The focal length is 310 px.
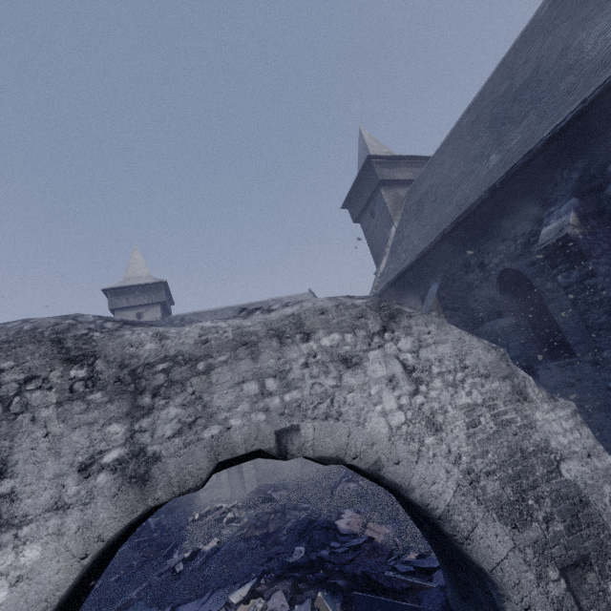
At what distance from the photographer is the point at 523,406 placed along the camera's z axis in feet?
7.53

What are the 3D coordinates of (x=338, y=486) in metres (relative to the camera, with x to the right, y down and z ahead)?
(1.20, 6.61, 11.16)

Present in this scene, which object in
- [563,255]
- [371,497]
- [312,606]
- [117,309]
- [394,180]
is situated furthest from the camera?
[117,309]

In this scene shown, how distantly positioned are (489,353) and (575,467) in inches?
36.5

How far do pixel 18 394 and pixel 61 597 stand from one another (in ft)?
3.71

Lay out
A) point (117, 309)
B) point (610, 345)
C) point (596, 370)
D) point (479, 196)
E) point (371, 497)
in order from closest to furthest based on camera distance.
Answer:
point (610, 345) → point (596, 370) → point (479, 196) → point (371, 497) → point (117, 309)

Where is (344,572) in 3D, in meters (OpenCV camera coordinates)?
(0.62, 4.30, 4.92)

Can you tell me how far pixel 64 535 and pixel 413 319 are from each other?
2597 mm

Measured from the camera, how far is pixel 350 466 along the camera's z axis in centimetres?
211

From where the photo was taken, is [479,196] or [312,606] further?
[479,196]

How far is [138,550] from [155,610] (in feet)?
18.4

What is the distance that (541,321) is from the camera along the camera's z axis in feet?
26.3

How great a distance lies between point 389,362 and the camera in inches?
90.4

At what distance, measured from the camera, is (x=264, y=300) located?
88.7 feet

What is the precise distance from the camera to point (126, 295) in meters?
22.7

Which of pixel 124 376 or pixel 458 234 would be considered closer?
pixel 124 376

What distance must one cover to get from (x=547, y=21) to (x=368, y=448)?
13625 millimetres

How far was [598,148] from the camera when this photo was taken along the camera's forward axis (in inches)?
239

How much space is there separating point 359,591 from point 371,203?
17.6m

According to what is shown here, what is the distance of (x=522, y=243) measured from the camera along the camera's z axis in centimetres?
779

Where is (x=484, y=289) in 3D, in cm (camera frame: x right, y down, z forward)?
(531, -47, 905)

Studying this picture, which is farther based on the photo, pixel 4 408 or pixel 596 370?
pixel 596 370

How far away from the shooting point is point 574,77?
22.0 feet
